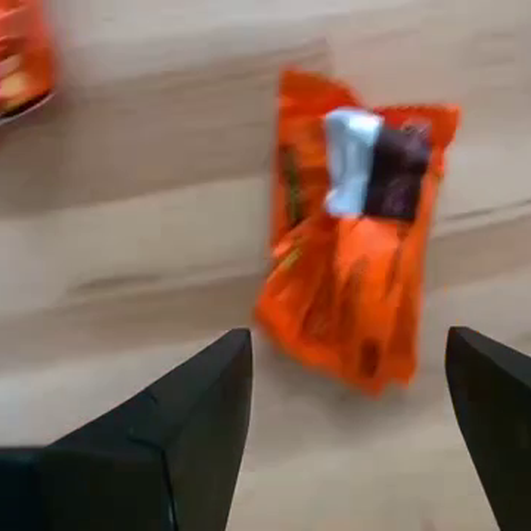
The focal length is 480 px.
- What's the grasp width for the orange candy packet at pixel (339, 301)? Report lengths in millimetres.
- About 44 millimetres
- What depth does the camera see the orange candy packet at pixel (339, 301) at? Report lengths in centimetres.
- About 12.9 centimetres
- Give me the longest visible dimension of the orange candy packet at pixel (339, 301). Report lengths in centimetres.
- About 7.1 centimetres
